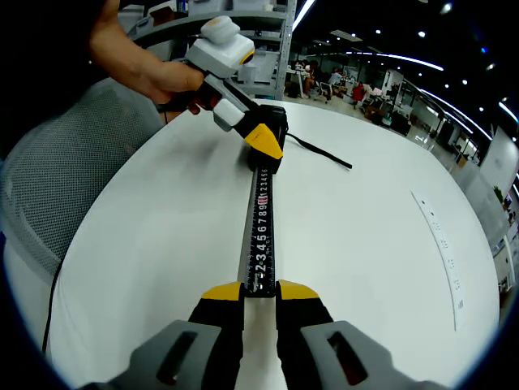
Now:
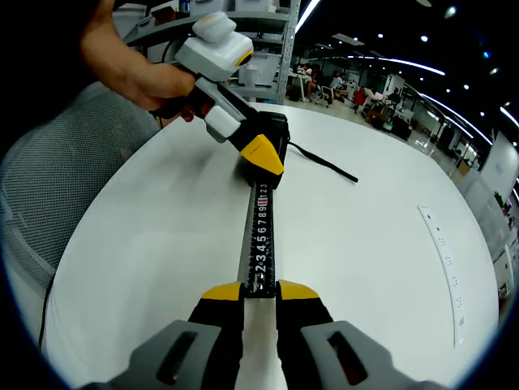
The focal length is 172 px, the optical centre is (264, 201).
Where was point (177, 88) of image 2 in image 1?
[188, 83]
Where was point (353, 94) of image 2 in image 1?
[352, 90]
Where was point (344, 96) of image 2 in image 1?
[343, 92]
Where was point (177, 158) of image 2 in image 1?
[183, 148]
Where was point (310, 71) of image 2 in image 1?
[308, 67]
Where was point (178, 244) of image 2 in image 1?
[187, 222]
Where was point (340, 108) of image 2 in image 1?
[339, 104]
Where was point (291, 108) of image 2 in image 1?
[290, 103]
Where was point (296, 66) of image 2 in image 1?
[294, 62]
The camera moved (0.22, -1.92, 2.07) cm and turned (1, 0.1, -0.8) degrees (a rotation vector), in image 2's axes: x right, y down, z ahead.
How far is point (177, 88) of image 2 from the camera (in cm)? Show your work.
Same point in image 1: (188, 83)
Lens distortion: too large to triangulate
Estimated depth ≈ 13.6 cm
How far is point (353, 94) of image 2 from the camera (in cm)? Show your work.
Same point in image 1: (352, 90)
Lens distortion: too large to triangulate
Estimated depth ≈ 400.5 cm
